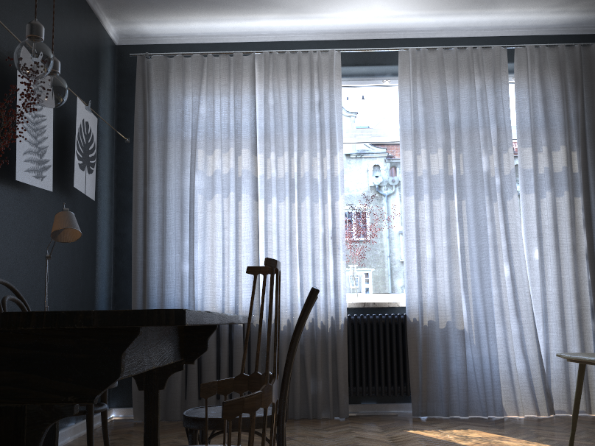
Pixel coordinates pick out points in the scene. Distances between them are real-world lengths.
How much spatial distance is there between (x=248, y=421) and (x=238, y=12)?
3630mm

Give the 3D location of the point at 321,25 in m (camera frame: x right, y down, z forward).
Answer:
(0.19, -1.55, 5.16)

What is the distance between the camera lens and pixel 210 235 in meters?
4.88

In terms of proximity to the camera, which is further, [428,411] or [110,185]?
[110,185]

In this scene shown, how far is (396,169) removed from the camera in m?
5.36

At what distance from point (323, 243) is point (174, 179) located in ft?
4.06

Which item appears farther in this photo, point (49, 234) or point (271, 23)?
point (271, 23)

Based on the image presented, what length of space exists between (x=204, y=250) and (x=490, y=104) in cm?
245

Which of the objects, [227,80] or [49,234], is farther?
[227,80]

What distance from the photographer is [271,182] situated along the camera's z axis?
4917mm

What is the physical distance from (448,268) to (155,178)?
7.59 feet

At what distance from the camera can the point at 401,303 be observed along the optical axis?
16.2 ft

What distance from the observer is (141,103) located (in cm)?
503

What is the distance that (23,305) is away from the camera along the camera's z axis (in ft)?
9.96

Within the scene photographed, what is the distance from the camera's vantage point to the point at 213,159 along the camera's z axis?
4.98 m

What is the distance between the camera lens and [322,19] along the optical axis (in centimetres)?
506

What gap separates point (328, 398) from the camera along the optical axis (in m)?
4.69

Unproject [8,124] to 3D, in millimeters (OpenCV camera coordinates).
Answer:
(-1010, -343, 2279)

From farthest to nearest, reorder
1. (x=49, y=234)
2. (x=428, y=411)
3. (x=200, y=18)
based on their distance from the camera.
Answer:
1. (x=200, y=18)
2. (x=428, y=411)
3. (x=49, y=234)

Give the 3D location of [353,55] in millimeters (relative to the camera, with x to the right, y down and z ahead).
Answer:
(445, -1342, 5279)

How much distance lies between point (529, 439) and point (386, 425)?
0.95 metres

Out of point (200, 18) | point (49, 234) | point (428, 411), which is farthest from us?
point (200, 18)

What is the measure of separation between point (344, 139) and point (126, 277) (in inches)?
81.2
